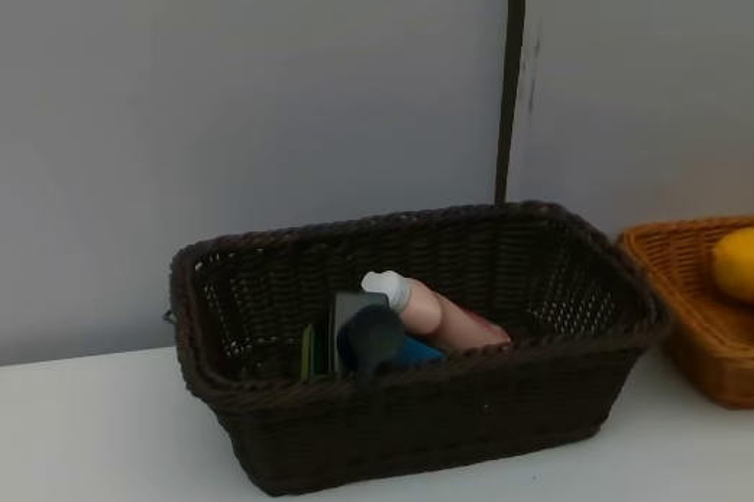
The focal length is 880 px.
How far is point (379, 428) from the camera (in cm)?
53.6
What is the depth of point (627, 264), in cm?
61.2
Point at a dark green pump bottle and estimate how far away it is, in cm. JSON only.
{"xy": [368, 336], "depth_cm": 50.0}
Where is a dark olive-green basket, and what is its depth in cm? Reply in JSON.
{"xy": [418, 421], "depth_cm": 54.1}
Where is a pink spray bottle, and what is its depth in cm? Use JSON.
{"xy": [442, 310], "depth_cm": 60.4}
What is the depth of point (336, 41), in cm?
62.3
